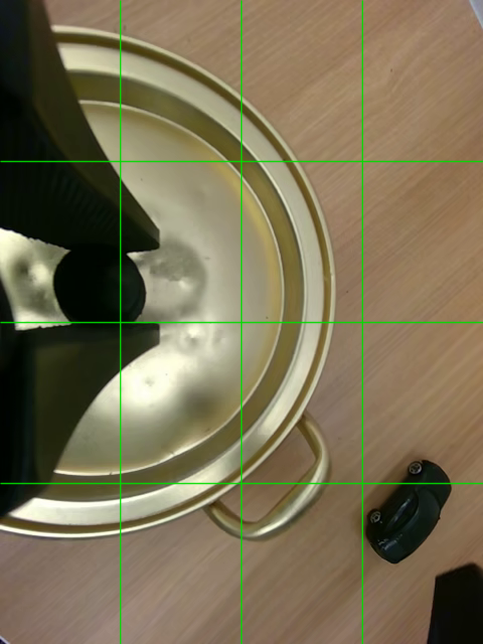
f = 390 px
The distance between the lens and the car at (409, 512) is 24 cm.
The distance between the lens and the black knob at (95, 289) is 11 cm.
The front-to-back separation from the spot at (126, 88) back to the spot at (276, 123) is 9 cm.
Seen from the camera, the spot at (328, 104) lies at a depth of 23 cm.
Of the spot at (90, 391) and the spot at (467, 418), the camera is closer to the spot at (90, 391).
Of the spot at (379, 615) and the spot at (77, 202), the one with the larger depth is the spot at (379, 615).
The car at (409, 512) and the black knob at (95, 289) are 23 cm apart.
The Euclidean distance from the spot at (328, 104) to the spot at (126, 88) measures 14 cm.
